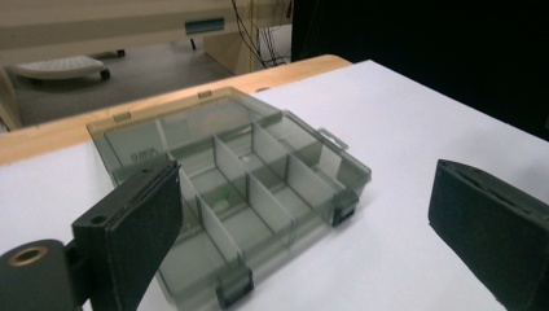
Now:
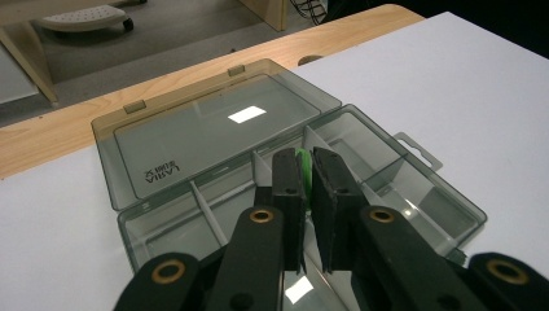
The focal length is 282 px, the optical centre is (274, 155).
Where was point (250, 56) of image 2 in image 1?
[217, 87]
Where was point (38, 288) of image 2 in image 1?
[41, 234]
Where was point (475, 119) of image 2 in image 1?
[383, 128]
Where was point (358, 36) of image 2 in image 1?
[302, 76]
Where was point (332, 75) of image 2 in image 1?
[279, 99]
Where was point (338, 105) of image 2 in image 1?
[278, 112]
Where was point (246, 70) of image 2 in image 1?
[212, 94]
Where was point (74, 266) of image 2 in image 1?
[70, 220]
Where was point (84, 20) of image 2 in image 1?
[63, 68]
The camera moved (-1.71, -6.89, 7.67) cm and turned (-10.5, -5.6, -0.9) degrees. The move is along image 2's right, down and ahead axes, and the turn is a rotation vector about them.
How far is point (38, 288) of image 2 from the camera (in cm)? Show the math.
In image 1: (41, 234)
Lens distortion: small
Without the rotation = (41, 234) rotated by (10.5, 5.6, 0.9) degrees = (89, 174)
Shift in y = 174 − 288 = -114 px
Pixels from centre = 174 − 155 = 19 px
Depth = (focal length × move down − pixels from centre × move ahead) ÷ shift = (282 × (-6.89) − 19 × 7.67) ÷ (-114) = (-1942.98 − 145.73) ÷ (-114) = -2088.71 ÷ (-114) = 18.3 cm
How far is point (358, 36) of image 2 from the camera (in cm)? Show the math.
In image 1: (302, 76)
Lens distortion: small
Without the rotation = (302, 76) rotated by (10.5, 5.6, 0.9) degrees = (335, 15)
Shift in x = 335 − 358 = -23 px
Pixels from centre = 335 − 274 = 61 px
Depth = (focal length × move right − pixels from centre × move ahead) ÷ shift = (282 × (-1.71) − 61 × 7.67) ÷ (-23) = (-482.22 − 467.87) ÷ (-23) = -950.09 ÷ (-23) = 41.3 cm
